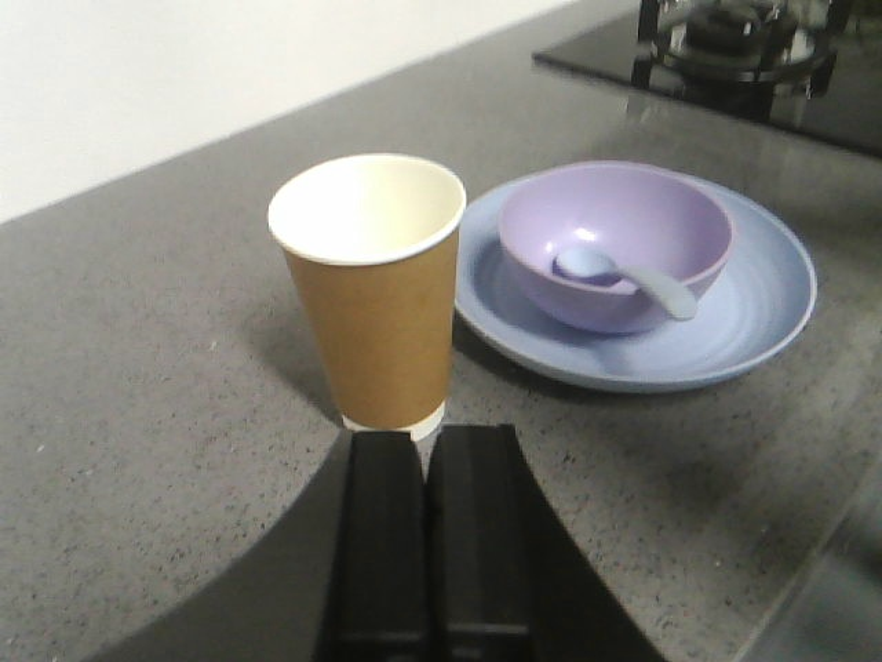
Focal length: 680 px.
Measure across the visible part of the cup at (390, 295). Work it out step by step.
Physical span ≈ 7.0 cm
Edge pixels: (297, 286), (452, 301)
Span in pixels = √((452 - 297)² + (301 - 286)²) = 156 px
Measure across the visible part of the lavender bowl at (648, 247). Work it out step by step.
Physical span ≈ 12.5 cm
Edge pixels: (503, 247), (731, 247)
Span in pixels = 731 - 503 = 228 px
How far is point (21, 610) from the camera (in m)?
0.303
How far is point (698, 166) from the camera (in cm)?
56.5
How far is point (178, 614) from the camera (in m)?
0.069
